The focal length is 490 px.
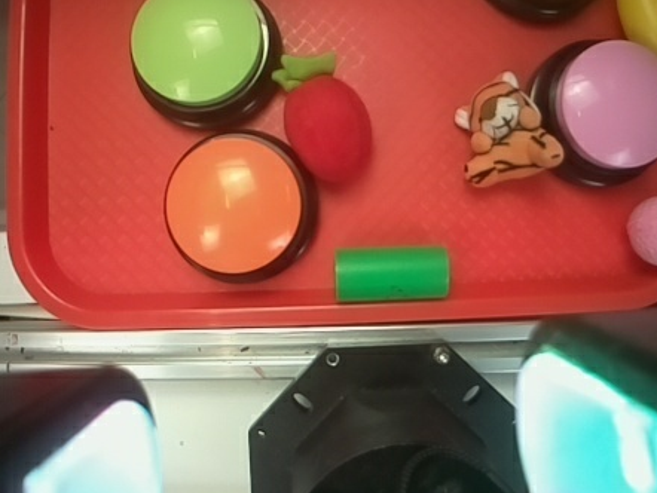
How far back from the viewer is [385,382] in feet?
0.875

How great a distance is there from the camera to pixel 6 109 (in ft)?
0.924

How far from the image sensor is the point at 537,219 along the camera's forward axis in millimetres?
291

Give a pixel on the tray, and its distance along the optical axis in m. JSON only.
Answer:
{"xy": [73, 288], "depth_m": 0.291}

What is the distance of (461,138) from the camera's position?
0.292 meters

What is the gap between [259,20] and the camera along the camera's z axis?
264 mm

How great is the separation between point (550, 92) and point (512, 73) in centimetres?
2.5

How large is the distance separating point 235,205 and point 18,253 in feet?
0.444

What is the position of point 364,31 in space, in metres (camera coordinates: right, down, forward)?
(0.022, -0.131, 0.292)

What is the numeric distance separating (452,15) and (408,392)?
225mm

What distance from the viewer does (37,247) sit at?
0.288 meters

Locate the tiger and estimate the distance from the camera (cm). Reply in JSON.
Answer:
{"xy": [504, 132], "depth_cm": 26.2}

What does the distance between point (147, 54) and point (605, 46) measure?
0.250 meters

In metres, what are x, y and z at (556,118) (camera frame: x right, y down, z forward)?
(0.126, -0.070, 0.260)

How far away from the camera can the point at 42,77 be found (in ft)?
0.959

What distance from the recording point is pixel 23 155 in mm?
282
